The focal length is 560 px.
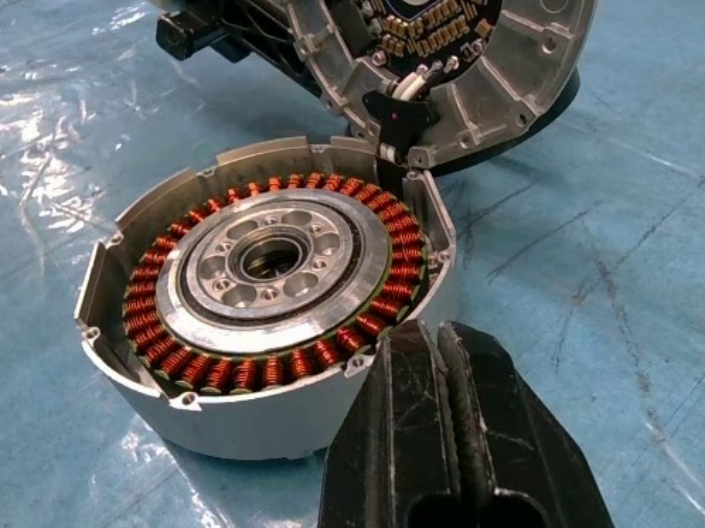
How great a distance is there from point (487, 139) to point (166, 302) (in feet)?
0.286

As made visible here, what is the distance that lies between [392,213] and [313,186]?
2.8cm

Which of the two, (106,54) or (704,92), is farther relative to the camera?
(106,54)

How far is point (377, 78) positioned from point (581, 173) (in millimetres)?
78

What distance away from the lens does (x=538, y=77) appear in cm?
11.7

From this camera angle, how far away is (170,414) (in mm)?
113

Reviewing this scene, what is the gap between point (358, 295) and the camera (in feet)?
0.418

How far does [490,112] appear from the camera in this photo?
130 mm

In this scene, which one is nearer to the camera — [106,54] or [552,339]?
[552,339]

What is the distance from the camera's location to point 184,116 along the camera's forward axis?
0.870 feet

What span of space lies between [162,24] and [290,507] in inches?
6.18

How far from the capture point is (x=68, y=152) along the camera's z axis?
0.263 m

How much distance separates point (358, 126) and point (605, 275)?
3.16 inches

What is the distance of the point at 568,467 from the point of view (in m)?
0.061

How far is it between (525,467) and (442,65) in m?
0.106

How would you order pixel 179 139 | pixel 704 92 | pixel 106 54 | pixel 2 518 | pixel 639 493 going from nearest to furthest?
pixel 639 493 < pixel 2 518 < pixel 704 92 < pixel 179 139 < pixel 106 54

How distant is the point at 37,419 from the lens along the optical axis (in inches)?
6.08

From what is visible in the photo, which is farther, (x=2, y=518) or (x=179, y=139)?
(x=179, y=139)

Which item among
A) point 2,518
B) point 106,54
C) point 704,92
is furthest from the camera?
point 106,54

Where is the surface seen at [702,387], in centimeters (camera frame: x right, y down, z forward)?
(8.0, 2.8, 12.3)

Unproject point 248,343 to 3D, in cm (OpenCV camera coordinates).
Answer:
(-2.3, 1.8, 12.4)

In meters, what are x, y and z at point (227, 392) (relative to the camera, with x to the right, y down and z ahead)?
(-0.027, 0.028, 0.119)

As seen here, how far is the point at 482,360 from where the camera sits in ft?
0.250
